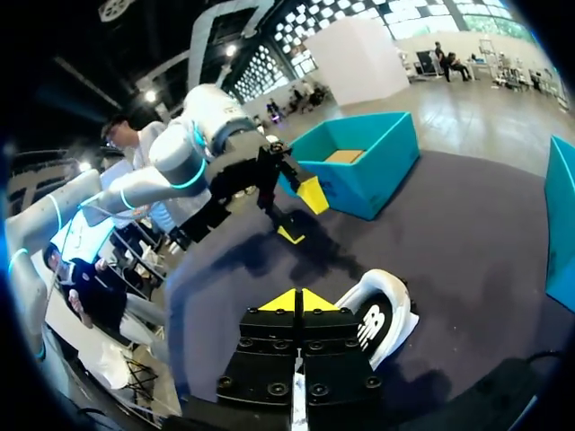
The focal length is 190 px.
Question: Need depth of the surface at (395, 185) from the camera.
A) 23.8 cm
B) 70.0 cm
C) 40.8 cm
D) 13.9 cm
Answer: C

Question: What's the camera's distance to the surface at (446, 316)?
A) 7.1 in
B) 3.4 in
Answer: A

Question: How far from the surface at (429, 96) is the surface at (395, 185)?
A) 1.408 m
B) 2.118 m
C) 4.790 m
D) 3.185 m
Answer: C

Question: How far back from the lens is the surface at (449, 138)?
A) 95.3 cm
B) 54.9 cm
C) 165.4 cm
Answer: C

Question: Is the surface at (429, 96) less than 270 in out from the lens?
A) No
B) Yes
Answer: B

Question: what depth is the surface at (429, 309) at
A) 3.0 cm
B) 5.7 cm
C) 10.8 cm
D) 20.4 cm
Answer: D

